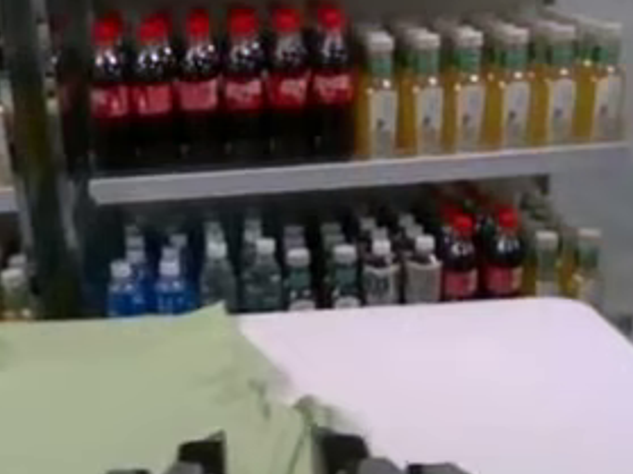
Q1. closer to camera: the spot at pixel (132, 350) or the spot at pixel (214, 64)?
A1. The spot at pixel (132, 350).

Q2. From this vantage point, how far off is the spot at pixel (14, 241)?
A2. 137.1 centimeters.

Q3. Which of the spot at pixel (237, 413) and the spot at pixel (343, 69) is the camera farther from?
A3. The spot at pixel (343, 69).

